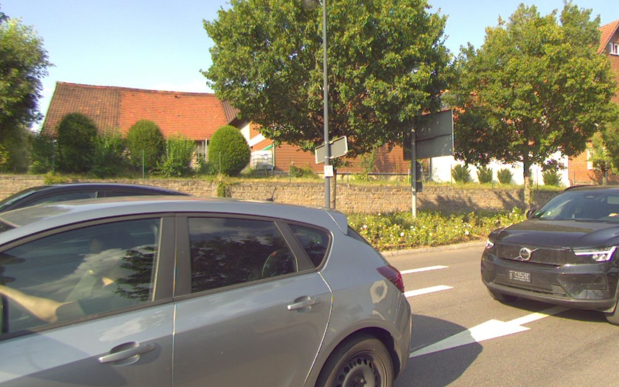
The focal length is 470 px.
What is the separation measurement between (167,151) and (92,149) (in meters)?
3.08

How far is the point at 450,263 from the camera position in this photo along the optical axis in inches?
386

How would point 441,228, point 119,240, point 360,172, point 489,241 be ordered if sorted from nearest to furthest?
point 119,240
point 489,241
point 441,228
point 360,172

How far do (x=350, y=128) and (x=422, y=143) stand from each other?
8.60 feet

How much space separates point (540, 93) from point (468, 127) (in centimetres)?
302

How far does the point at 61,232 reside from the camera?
2266mm

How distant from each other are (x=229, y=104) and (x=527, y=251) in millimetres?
10243

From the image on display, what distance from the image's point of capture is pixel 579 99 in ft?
54.9

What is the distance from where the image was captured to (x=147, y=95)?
43687mm

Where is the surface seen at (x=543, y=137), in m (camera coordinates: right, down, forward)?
(9.09, -2.11, 17.69)

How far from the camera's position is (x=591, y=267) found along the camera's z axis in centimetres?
495

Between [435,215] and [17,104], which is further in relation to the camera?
[17,104]

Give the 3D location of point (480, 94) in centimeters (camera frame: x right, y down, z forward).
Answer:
(704, -389, 1891)

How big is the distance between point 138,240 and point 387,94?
10.5 m

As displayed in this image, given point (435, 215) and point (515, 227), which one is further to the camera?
point (435, 215)

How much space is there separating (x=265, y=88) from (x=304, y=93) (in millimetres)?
1397

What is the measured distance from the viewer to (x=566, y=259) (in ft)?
16.6

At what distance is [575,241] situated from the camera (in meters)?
5.04

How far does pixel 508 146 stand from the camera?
714 inches

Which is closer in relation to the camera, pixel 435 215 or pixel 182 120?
pixel 435 215

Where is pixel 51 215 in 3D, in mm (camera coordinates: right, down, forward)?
(-1150, 98, 2261)

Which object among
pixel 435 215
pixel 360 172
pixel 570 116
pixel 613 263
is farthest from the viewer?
pixel 360 172

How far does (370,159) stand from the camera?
1067 inches
